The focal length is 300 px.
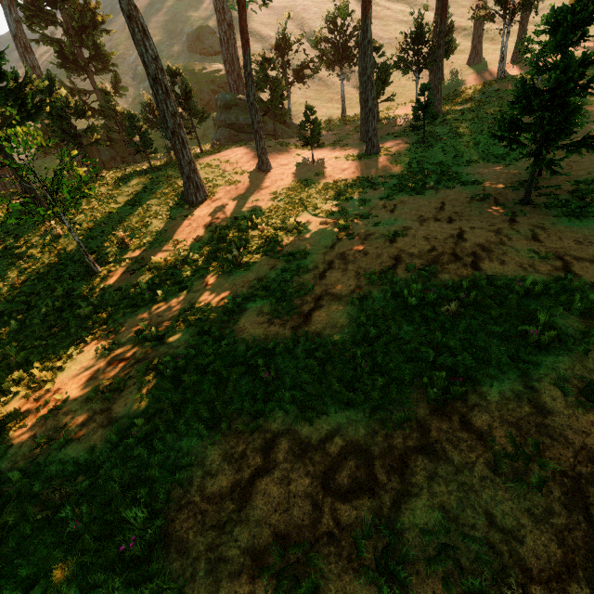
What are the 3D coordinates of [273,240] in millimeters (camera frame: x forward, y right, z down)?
(12203, -972, -2307)

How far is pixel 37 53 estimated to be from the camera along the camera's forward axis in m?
68.9

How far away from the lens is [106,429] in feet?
19.9

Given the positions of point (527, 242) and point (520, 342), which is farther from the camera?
point (527, 242)

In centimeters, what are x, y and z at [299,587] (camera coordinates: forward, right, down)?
(347, 3, 340)

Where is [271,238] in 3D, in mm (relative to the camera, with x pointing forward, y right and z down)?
(12281, -1055, -2399)

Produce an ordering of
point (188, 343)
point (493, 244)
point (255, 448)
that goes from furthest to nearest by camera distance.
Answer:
point (493, 244) > point (188, 343) > point (255, 448)

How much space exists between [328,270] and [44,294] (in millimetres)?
11070

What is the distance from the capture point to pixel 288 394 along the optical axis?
5715 millimetres

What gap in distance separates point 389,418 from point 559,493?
222 cm

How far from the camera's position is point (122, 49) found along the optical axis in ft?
164

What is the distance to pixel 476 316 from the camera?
21.0 ft

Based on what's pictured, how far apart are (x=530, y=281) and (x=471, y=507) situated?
193 inches

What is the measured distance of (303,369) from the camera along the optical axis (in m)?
6.25

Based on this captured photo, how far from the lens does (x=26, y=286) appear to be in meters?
11.8

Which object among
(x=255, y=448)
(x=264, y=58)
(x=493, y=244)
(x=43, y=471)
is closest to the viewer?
(x=255, y=448)

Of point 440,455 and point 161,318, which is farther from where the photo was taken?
point 161,318

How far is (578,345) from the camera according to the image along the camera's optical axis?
17.4 feet

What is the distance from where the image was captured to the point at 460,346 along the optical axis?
5.72 metres

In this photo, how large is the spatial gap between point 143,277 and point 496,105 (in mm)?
28459

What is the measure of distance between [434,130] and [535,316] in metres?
22.2

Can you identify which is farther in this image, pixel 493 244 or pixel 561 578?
pixel 493 244

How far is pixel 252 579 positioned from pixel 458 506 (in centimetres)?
275
